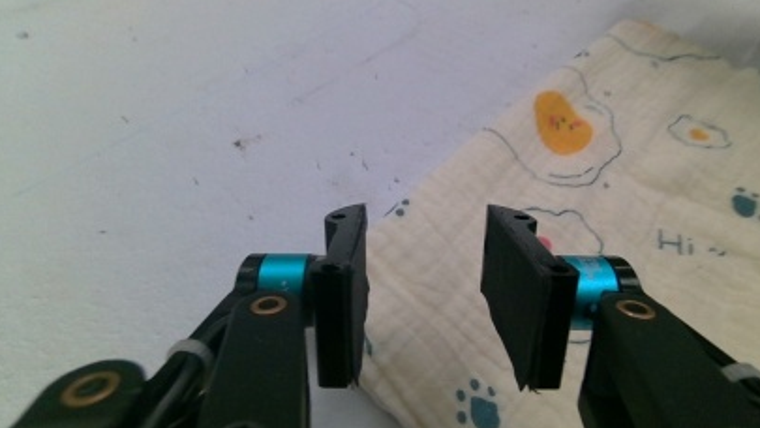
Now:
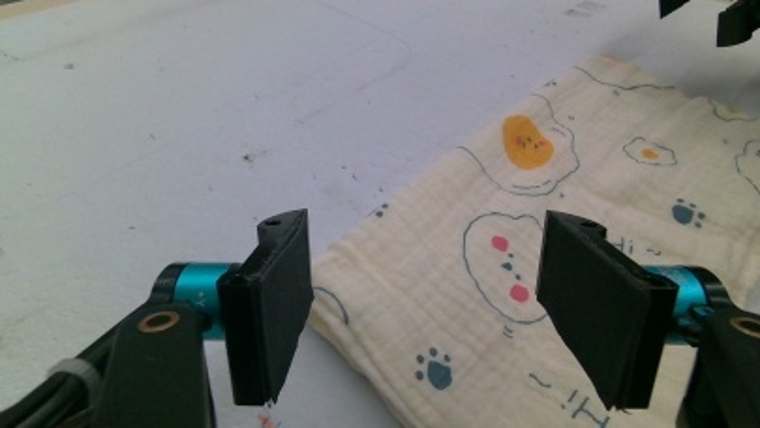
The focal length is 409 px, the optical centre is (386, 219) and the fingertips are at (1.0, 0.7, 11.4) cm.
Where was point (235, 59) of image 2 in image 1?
[220, 26]
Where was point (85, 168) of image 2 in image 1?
[45, 158]
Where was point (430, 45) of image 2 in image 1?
[441, 11]
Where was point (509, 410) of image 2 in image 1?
out of view
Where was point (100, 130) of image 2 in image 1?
[62, 112]
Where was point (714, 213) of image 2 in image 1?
out of view
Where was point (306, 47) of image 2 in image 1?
[301, 13]
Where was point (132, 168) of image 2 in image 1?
[101, 157]
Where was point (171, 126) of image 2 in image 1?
[147, 107]
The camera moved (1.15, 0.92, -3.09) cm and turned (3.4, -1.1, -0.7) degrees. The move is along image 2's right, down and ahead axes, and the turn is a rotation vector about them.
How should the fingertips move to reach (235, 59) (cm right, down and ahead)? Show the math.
Same point in image 1: (220, 26)
Lens distortion: small
With the camera's turn undone = (220, 26) rotated by (-3.4, 1.1, 0.7) degrees = (235, 54)
Disparity in y = 54 − 59 = -5 px, too small to triangulate
Estimated depth ≈ 28.5 cm
Right of the camera ≈ -10.6 cm
Down from the camera ≈ -11.3 cm
Offset = (right, down, depth) − fingertips = (-10.6, -11.3, 28.5) − (1.0, 0.7, 11.4) = (-11.6, -12.0, 17.1) cm
Between the fingers? no
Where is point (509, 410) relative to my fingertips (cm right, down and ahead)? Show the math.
Same point in image 1: out of view, so can't triangulate
Estimated depth ≈ 14.4 cm
Right of the camera = (x − centre x) × depth / focal length = (509 − 386) × 14.4 / 409 = 4.3 cm
Down from the camera = (y − centre y) × depth / focal length = (410 − 219) × 14.4 / 409 = 6.7 cm
Offset = (right, down, depth) − fingertips = (4.3, 6.7, 14.4) − (1.0, 0.7, 11.4) = (3.3, 6.0, 3.0) cm
Between the fingers? no
